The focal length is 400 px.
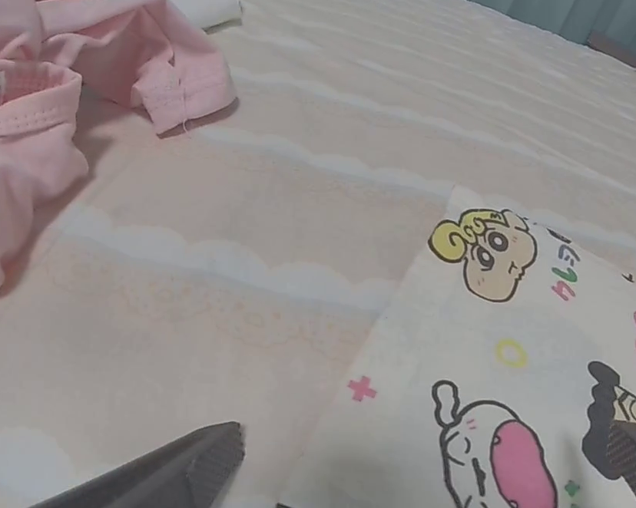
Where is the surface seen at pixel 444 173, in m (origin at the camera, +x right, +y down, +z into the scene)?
(0.066, -0.043, 0.202)

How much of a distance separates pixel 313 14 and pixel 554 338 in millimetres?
385

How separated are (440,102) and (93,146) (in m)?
0.226

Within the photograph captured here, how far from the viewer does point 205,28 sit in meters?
0.292

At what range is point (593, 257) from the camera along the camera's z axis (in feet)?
0.520

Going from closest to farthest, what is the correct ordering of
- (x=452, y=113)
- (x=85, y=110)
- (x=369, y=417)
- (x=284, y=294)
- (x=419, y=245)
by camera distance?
(x=369, y=417) < (x=284, y=294) < (x=419, y=245) < (x=85, y=110) < (x=452, y=113)

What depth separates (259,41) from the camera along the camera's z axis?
294 mm

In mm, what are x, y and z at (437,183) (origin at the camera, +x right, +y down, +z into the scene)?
(60, -36, 194)

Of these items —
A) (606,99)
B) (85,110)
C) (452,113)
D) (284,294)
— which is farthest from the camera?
(606,99)

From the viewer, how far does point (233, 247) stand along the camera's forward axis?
0.470ft

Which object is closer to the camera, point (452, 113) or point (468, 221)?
point (468, 221)

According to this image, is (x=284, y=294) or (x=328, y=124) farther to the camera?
(x=328, y=124)

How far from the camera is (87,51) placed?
152 millimetres

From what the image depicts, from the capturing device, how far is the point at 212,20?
0.295m

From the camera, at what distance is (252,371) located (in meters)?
0.112

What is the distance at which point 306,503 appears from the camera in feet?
0.267

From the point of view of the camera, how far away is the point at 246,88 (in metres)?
0.231

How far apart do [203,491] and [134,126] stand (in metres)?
0.164

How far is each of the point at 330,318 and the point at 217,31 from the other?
27.2 cm

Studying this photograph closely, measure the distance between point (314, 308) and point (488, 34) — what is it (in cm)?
58.9

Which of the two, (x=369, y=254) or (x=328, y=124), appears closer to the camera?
(x=369, y=254)

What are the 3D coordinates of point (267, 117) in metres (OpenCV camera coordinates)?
(-0.029, -0.073, 0.212)
